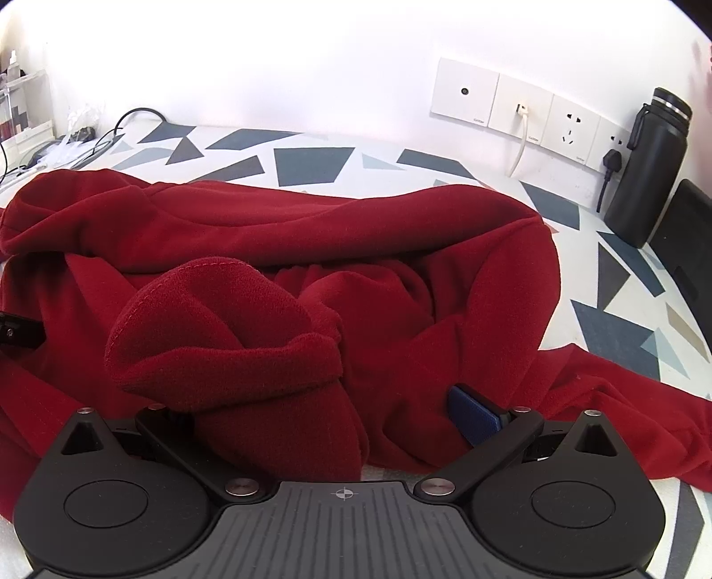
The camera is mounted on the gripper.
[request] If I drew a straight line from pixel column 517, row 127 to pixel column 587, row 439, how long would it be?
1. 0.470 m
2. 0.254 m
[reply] 1
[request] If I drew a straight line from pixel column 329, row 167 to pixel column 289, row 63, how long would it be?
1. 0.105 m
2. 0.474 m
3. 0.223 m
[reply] 3
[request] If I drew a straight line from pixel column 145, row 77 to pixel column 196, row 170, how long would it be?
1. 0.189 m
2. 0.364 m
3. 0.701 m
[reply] 2
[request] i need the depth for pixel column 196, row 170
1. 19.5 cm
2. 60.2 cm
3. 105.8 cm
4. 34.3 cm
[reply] 4
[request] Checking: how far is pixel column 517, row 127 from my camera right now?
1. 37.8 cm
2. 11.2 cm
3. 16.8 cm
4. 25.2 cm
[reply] 1
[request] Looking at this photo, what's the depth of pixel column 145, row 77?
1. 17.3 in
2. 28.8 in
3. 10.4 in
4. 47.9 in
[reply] 1
